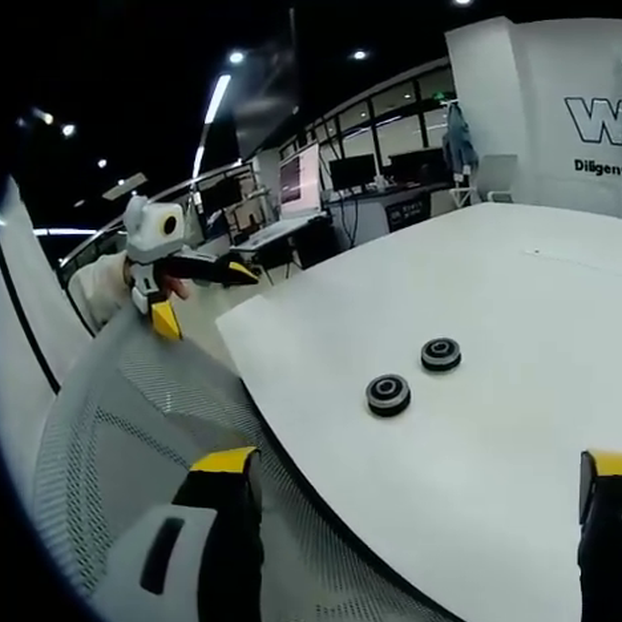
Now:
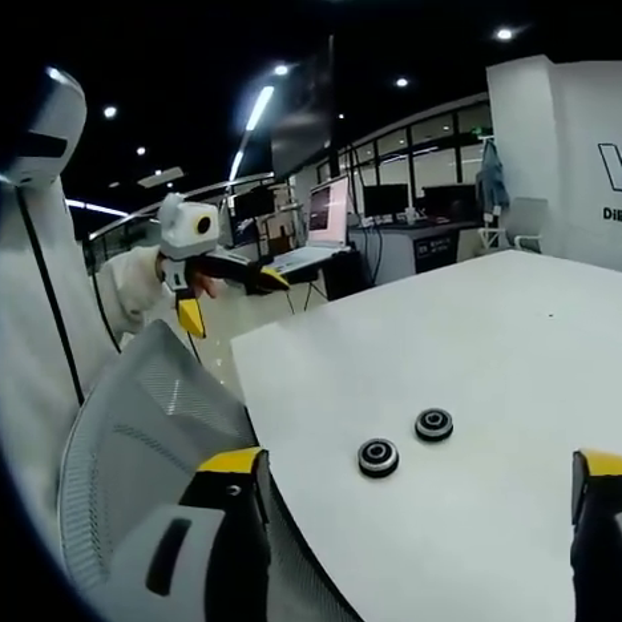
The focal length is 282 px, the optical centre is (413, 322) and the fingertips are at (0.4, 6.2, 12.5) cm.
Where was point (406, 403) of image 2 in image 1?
[406, 340]
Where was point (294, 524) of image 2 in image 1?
[305, 481]
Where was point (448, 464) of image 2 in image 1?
[460, 395]
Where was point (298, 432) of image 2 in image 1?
[298, 391]
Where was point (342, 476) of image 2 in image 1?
[352, 419]
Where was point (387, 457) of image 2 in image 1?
[398, 392]
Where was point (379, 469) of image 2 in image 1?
[390, 405]
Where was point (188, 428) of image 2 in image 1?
[178, 421]
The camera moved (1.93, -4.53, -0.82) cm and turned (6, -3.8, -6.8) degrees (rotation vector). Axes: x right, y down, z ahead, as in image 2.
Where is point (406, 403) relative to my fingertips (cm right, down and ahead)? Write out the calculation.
In image 1: (406, 340)
Lens distortion: too large to triangulate
Depth by eye ~ 36.5 cm
Right of the camera ~ -1.1 cm
Down from the camera ~ 10.9 cm
Offset = (right, down, depth) - fingertips = (-1.1, 10.9, 36.5) - (0.4, 6.2, 12.5) = (-1.5, 4.7, 24.0) cm
Would closing now pinch that exact spot? no
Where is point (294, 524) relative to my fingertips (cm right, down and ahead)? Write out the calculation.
In image 1: (305, 481)
Lens distortion: too large to triangulate
Depth by eye ~ 21.1 cm
Right of the camera ~ -12.1 cm
Down from the camera ~ 20.5 cm
Offset = (right, down, depth) - fingertips = (-12.1, 20.5, 21.1) - (0.4, 6.2, 12.5) = (-12.5, 14.3, 8.6) cm
Would closing now pinch that exact spot? no
